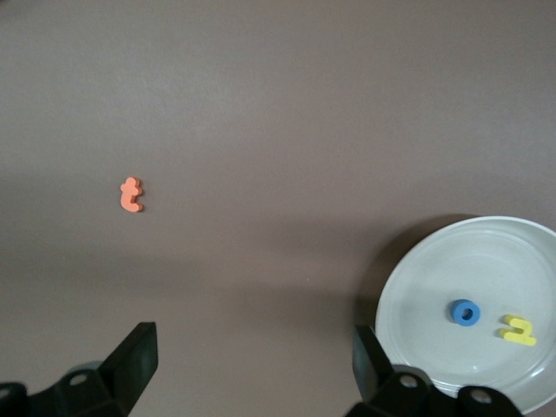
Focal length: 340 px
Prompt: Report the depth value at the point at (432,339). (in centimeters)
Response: 32.3

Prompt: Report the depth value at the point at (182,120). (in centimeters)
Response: 30.1

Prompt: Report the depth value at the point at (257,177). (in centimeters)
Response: 30.7

